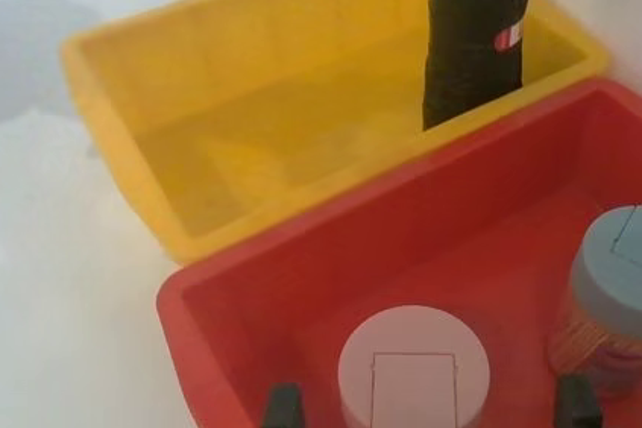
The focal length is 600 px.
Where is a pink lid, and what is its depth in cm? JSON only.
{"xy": [413, 368], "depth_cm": 19.2}
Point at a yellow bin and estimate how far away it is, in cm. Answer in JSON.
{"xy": [239, 103], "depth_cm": 38.6}
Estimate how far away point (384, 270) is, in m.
0.297
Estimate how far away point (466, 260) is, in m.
0.314
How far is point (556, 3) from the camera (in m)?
0.337
